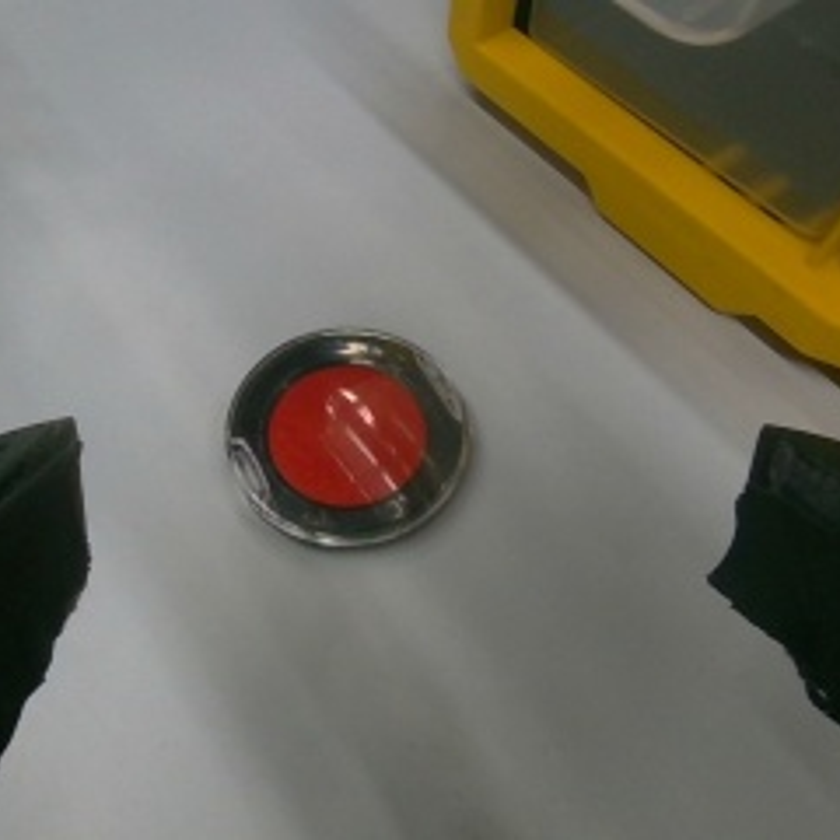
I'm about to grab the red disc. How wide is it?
3.9 cm

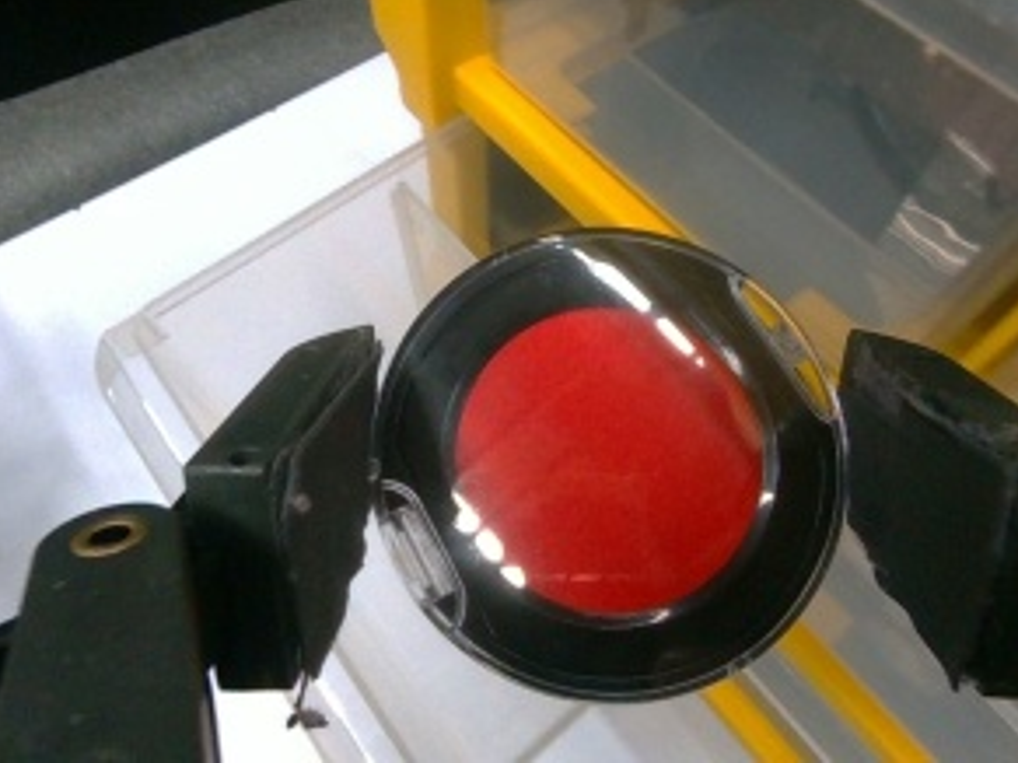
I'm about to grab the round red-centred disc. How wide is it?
3.3 cm

